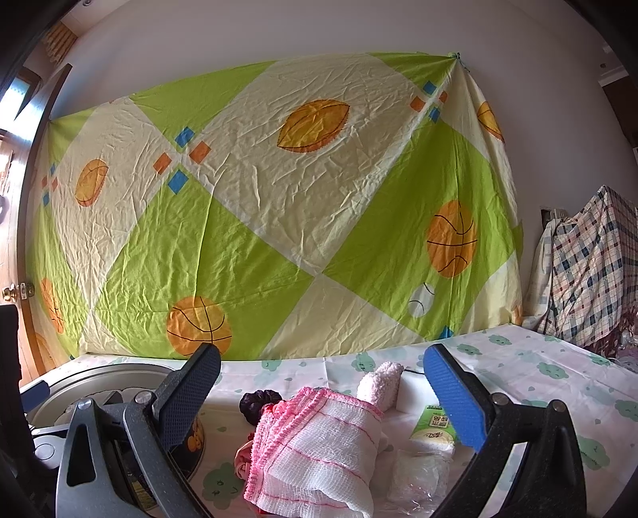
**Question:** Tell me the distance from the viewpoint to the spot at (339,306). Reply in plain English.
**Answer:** Depth: 47.3 centimeters.

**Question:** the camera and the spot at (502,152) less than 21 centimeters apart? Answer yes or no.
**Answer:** no

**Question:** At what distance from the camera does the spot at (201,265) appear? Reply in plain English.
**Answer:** 41.4 centimeters or so.

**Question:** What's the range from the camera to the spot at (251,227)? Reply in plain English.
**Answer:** Its depth is about 41.6 centimeters.

